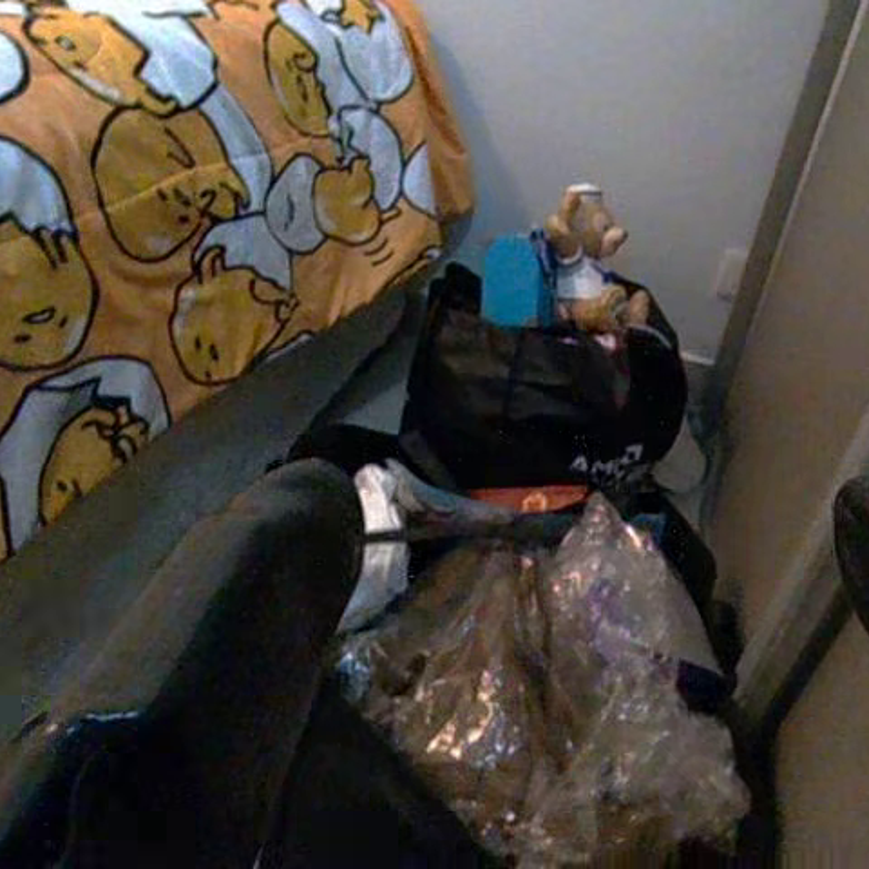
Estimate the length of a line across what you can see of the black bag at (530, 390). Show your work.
Real span ≈ 35.7 cm
Edge pixels: (413, 367), (681, 421)
Span in the image = √((681 - 413)² + (421 - 367)²) = 273 px
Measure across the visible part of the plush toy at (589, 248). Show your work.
Real span ≈ 19.8 cm
Edge pixels: (574, 185), (611, 332)
Span in the image = √((611 - 574)² + (332 - 185)²) = 152 px
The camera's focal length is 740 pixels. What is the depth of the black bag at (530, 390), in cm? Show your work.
Distance = focal length · real span / span in the image = 740 · 35.7 / 273 = 96.8 cm
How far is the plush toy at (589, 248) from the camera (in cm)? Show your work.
Distance = focal length · real span / span in the image = 740 · 19.8 / 152 = 96.4 cm
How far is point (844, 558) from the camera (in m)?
0.10
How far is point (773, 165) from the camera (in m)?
1.07
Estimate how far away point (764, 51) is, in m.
0.97
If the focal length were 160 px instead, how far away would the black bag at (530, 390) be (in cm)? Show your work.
Distance = focal length · real span / span in the image = 160 · 35.7 / 273 = 20.9 cm
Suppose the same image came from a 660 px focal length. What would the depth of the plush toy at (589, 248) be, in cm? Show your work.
Distance = focal length · real span / span in the image = 660 · 19.8 / 152 = 86.0 cm
